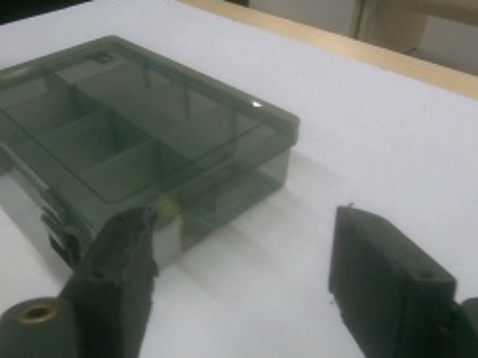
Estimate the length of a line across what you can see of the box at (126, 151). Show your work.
Physical size ~ 14.9 cm
Edge pixels: (27, 183), (271, 106)
Size in pixels = sqrt((271 - 27)**2 + (183 - 106)**2) = 256 px
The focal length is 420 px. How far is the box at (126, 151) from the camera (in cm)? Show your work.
Depth = focal length * physical size / size in pixels = 420 * 14.9 / 256 = 24.4 cm
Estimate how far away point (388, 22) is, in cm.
179.5
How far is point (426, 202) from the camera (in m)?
0.255
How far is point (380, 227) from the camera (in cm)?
8.7
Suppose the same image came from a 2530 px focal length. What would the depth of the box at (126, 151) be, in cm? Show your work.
Depth = focal length * physical size / size in pixels = 2530 * 14.9 / 256 = 147.3 cm
